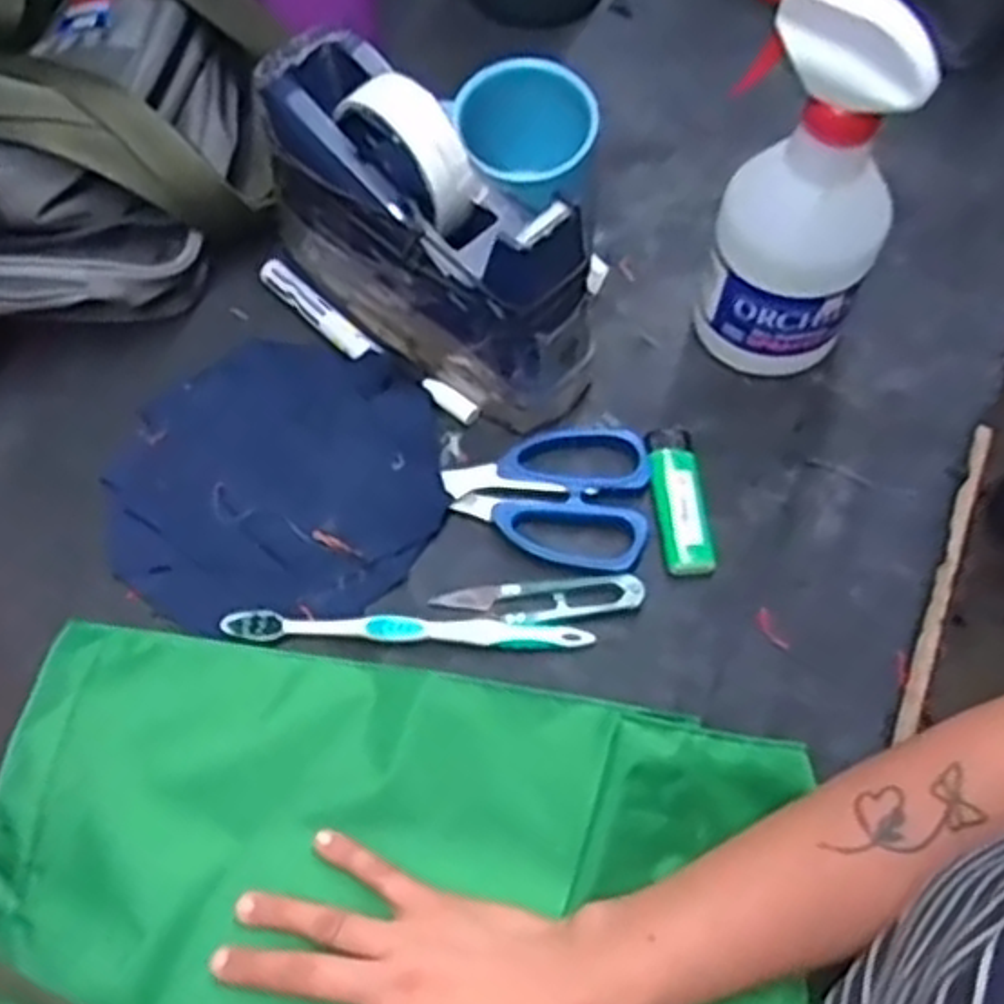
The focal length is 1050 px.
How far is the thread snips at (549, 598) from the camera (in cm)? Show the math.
Edges: (432, 608), (645, 588)
True size across the line of sight ≈ 10.5 cm
Size in the image = √((645 - 432)² + (608 - 588)²) = 214 px
Distance from the camera = focal length × true size / size in the image = 1050 × 10.5 / 214 = 51.5 cm
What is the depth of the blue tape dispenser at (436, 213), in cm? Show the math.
Edges: (256, 88), (591, 361)
True size across the line of sight ≈ 22.2 cm
Size in the image = √((591 - 256)² + (361 - 88)²) = 432 px
Distance from the camera = focal length × true size / size in the image = 1050 × 22.2 / 432 = 54.0 cm
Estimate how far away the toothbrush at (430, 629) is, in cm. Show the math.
Edges: (219, 625), (595, 636)
True size across the line of sight ≈ 18.3 cm
Size in the image = √((595 - 219)² + (636 - 625)²) = 376 px
Distance from the camera = focal length × true size / size in the image = 1050 × 18.3 / 376 = 51.1 cm
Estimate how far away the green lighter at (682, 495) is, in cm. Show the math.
Edges: (667, 430), (693, 577)
True size across the line of sight ≈ 7.6 cm
Size in the image = √((693 - 667)² + (577 - 430)²) = 149 px
Distance from the camera = focal length × true size / size in the image = 1050 × 7.6 / 149 = 53.6 cm
